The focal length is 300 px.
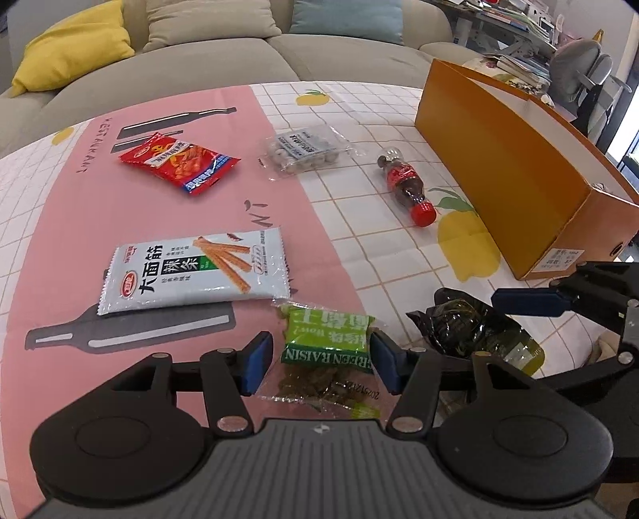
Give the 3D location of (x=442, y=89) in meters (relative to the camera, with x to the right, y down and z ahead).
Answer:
(0.158, -0.229, 0.313)

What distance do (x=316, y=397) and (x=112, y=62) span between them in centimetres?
103.3

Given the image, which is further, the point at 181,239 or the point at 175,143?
the point at 175,143

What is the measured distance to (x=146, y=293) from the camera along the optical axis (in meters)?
0.173

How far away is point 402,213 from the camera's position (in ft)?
0.877

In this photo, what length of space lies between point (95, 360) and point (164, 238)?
0.364 ft

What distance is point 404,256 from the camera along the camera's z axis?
23.4 cm

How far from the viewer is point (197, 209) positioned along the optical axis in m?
0.239

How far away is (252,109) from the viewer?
37.5cm

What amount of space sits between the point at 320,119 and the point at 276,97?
107mm

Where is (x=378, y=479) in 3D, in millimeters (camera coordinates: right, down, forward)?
(10, 39, 43)

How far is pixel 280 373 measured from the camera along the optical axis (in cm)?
13.9

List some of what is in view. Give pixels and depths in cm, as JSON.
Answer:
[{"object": "green raisin packet", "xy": [326, 343], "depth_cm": 12.9}, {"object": "white spicy-strip packet", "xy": [196, 272], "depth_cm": 18.7}, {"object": "red snack packet", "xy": [180, 162], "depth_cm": 26.4}, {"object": "orange box", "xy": [511, 188], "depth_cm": 23.1}, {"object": "small cola bottle", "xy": [407, 186], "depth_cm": 25.8}]

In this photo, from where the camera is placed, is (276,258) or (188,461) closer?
(188,461)

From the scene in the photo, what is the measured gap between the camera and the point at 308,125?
1.164ft

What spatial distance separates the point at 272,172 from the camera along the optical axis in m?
0.282

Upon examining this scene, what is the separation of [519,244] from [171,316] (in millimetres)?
289
